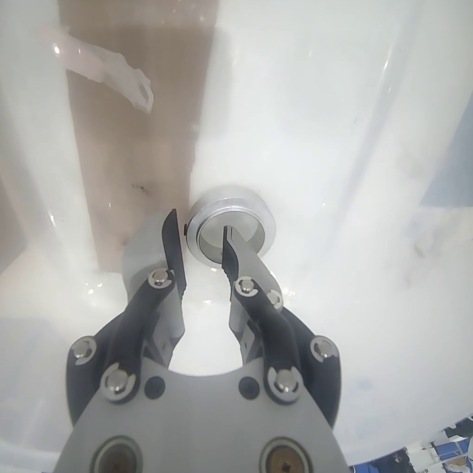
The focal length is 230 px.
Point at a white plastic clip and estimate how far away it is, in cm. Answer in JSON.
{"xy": [112, 76], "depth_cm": 9.5}
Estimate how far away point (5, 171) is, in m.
0.118
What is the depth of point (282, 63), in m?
0.093
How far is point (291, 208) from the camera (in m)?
0.134
